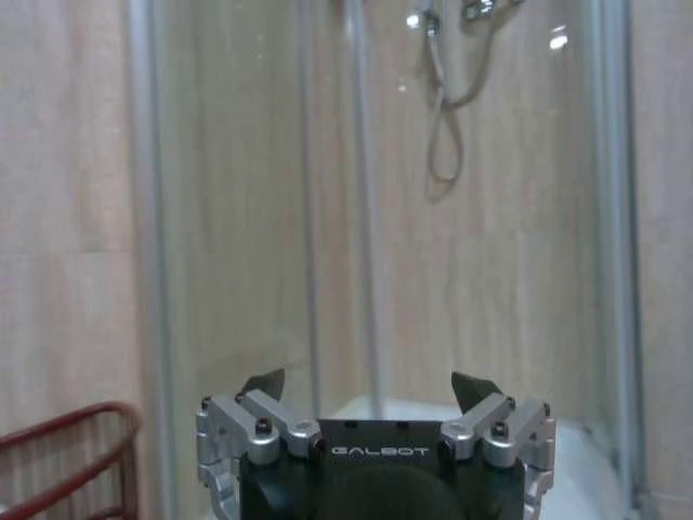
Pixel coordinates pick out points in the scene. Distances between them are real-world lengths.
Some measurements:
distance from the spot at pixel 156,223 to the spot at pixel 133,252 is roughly 2in
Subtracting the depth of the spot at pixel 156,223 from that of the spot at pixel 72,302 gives -4in.
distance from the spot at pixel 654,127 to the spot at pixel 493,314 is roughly 23in
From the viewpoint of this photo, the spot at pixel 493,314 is 47in away.
